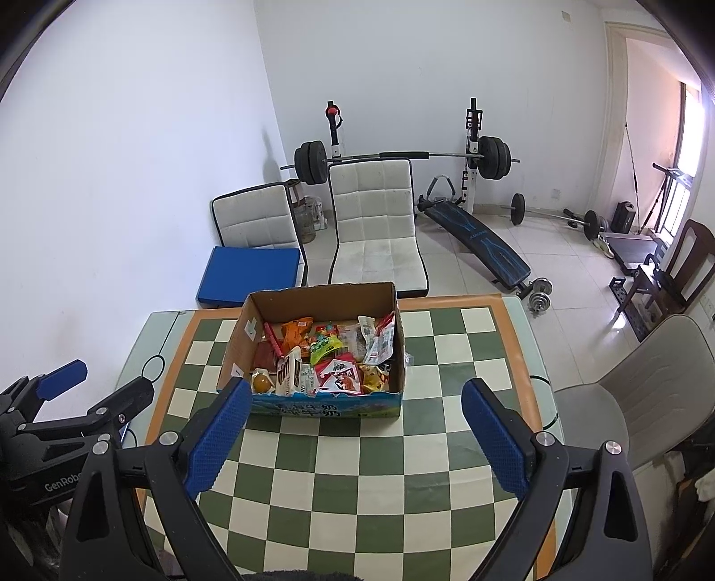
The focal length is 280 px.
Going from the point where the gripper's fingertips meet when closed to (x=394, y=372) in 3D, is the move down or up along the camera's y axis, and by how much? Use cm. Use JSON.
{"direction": "down", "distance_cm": 10.1}

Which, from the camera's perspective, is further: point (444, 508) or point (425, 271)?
point (425, 271)

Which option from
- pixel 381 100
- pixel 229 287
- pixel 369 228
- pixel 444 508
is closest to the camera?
pixel 444 508

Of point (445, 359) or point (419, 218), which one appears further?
point (419, 218)

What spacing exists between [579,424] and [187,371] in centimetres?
117.7

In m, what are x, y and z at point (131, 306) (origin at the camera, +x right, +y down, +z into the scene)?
(-0.771, 0.020, 0.692)

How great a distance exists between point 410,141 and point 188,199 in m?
1.692

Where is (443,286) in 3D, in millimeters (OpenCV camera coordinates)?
(529, -88, 1703)

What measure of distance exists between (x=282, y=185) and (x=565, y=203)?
254.8 cm

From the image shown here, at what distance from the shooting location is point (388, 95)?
1.661 meters

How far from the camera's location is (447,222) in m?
1.859

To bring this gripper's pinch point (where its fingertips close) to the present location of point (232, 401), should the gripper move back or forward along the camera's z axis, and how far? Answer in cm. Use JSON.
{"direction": "back", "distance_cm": 3.2}

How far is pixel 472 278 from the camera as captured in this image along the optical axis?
5.648 ft

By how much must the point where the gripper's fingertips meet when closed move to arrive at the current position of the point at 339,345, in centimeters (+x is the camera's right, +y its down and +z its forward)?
(-4.3, 5.4, 42.7)

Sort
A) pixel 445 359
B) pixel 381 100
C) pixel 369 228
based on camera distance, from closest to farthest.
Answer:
pixel 445 359 → pixel 369 228 → pixel 381 100

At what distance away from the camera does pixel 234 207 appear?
1.166m

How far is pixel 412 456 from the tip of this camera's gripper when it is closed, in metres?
0.399

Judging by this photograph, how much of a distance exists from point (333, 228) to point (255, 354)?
1.938 m

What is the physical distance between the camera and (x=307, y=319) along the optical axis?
634 mm

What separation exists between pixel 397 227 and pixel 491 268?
69.9cm

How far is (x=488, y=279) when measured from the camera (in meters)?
1.695

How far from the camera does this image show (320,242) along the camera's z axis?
2.245 meters

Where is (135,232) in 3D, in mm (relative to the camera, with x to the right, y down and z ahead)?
(-779, -236, 697)

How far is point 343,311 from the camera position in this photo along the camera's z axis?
63.7 cm

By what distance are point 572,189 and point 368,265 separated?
227.2 cm

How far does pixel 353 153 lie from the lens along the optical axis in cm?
203.9

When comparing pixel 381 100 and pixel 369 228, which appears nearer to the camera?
pixel 369 228
